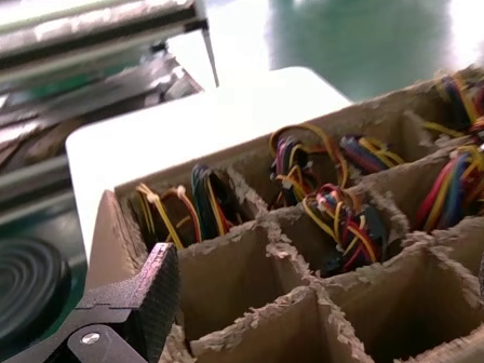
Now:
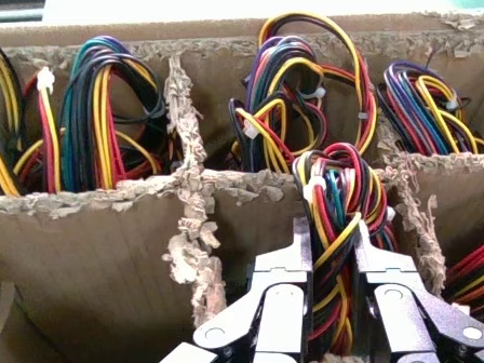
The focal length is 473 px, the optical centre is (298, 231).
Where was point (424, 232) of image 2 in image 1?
[390, 207]
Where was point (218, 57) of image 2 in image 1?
[250, 162]
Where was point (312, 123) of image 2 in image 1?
[310, 180]
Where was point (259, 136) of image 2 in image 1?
[292, 186]
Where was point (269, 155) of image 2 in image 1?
[298, 195]
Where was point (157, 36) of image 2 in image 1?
[217, 159]
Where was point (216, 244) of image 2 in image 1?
[290, 241]
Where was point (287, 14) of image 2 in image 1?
[281, 128]
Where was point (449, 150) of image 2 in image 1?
[389, 167]
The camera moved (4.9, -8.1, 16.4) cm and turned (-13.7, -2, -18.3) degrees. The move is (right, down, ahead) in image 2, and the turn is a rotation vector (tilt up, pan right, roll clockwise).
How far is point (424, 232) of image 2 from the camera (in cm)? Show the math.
Match in image 1: (390, 207)
Lens distortion: small
Corrected for the turn = (390, 207) rotated by (13.7, 2, 18.3) degrees = (432, 126)
Disparity in y = 126 - 232 = -106 px
Pixels from centre = 126 - 231 = -105 px
Depth = (focal length × move down - pixels from centre × move ahead) / disparity = (473 × (-8.1) - (-105) × 16.4) / (-106) = (-3831.3 - (-1722)) / (-106) = -2109.3 / (-106) = 19.9 cm
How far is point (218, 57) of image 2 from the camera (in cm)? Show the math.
Match in image 1: (250, 162)
Lens distortion: small
Corrected for the turn = (250, 162) rotated by (13.7, 2, 18.3) degrees = (308, 32)
Disparity in x = 308 - 218 = 90 px
Pixels from centre = 308 - 298 = 10 px
Depth = (focal length × move right - pixels from centre × move ahead) / disparity = (473 × 4.9 - 10 × 16.4) / 90 = (2317.7 - 164) / 90 = 2153.7 / 90 = 23.9 cm
